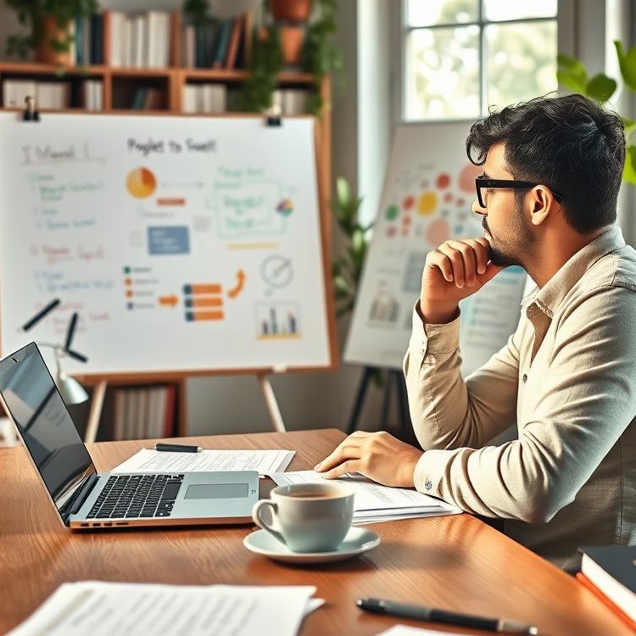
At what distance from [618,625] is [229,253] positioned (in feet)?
9.07

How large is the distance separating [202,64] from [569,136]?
2947 millimetres

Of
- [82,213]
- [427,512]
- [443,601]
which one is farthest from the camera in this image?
[82,213]

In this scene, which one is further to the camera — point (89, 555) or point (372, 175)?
point (372, 175)

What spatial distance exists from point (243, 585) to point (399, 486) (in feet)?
1.52

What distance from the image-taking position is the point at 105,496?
150 centimetres

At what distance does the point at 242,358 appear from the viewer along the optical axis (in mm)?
3625

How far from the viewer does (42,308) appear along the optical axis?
3.49 meters

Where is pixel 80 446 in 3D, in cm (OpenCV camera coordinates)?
(-37, 20, 163)

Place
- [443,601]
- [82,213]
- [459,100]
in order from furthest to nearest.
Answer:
1. [459,100]
2. [82,213]
3. [443,601]

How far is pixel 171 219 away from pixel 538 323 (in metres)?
2.19

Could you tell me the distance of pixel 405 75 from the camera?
4.40 meters

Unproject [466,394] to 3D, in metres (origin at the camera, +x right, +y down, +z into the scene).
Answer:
(0.26, 0.14, 1.84)

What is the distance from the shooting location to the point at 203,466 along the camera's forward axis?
1.71m

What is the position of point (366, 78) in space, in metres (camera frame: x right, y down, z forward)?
(0.21, -1.01, 4.40)

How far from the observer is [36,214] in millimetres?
3539

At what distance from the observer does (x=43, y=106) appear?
13.6 ft

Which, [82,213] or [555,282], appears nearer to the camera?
[555,282]

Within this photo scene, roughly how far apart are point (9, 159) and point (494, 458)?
8.52ft

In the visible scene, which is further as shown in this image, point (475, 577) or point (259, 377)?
point (259, 377)

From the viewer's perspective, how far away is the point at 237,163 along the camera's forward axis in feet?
12.2

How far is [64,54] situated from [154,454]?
8.70ft

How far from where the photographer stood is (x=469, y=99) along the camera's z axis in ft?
13.9
